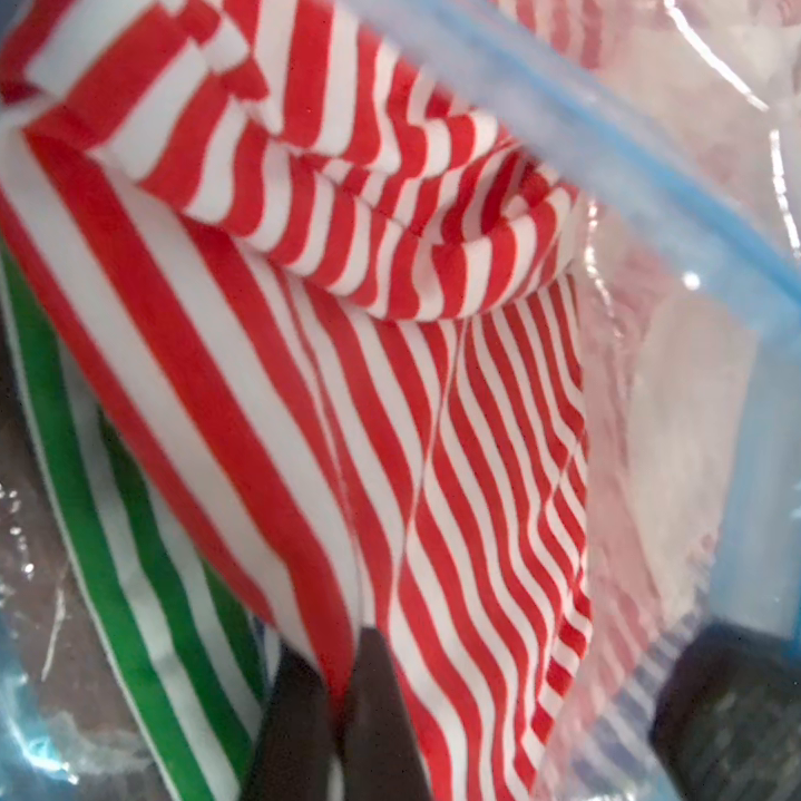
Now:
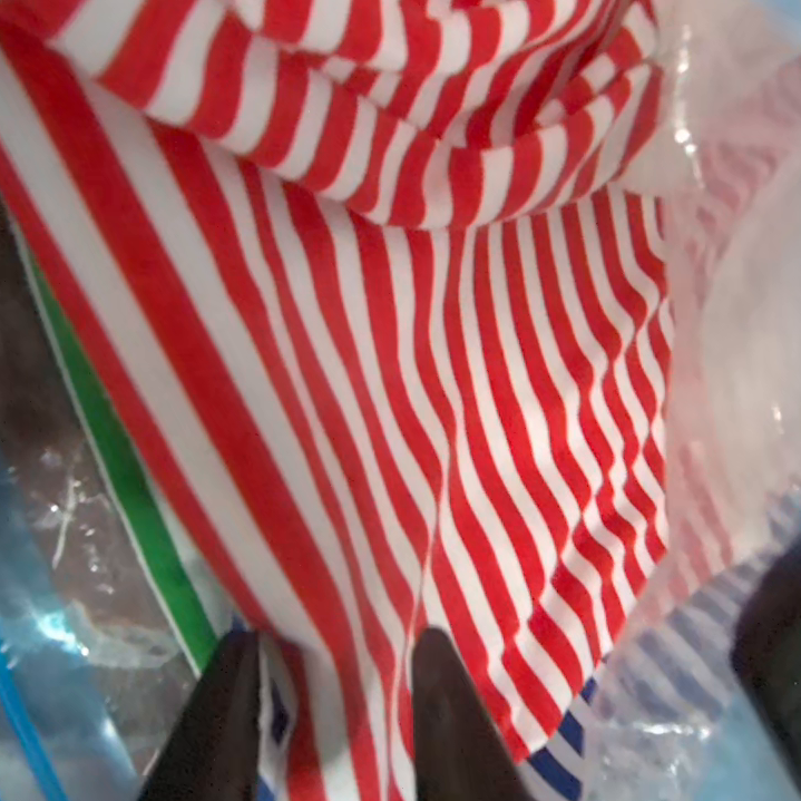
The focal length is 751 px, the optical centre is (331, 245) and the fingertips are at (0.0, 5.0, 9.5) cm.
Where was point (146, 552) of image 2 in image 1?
[119, 656]
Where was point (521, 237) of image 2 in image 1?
[499, 326]
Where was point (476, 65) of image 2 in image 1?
[452, 167]
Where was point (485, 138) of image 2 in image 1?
[459, 234]
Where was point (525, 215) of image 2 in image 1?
[500, 305]
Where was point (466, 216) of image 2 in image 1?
[454, 307]
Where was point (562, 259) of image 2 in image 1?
[535, 344]
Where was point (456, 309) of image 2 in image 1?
[457, 395]
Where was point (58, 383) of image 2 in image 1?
[44, 508]
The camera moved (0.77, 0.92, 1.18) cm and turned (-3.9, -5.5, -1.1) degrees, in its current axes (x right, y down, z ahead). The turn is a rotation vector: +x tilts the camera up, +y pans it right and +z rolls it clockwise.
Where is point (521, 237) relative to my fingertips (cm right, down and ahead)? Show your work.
Same point in image 1: (499, 326)
Lens distortion: small, but non-square pixels can throw off triangulation
Estimated depth: about 16.2 cm
Right of the camera = (x - centre x) * depth / focal length = (521 - 331) * 16.2 / 751 = 4.1 cm
Down from the camera = (y - centre y) * depth / focal length = (237 - 245) * 16.2 / 751 = -0.2 cm
Offset = (right, down, depth) - fingertips = (4.1, -0.2, 16.2) - (0.0, 5.0, 9.5) = (4.1, -5.2, 6.7) cm
Would closing now pinch that exact spot? no
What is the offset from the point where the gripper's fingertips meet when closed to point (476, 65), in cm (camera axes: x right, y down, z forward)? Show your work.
Same point in image 1: (452, 167)
Lens distortion: small, but non-square pixels can throw off triangulation
Estimated depth: about 13.7 cm
Right of the camera: about 2.6 cm
Down from the camera: about -3.1 cm
Offset = (right, down, depth) - fingertips = (2.6, -3.1, 13.7) - (0.0, 5.0, 9.5) = (2.6, -8.1, 4.2) cm
Would closing now pinch that exact spot? no
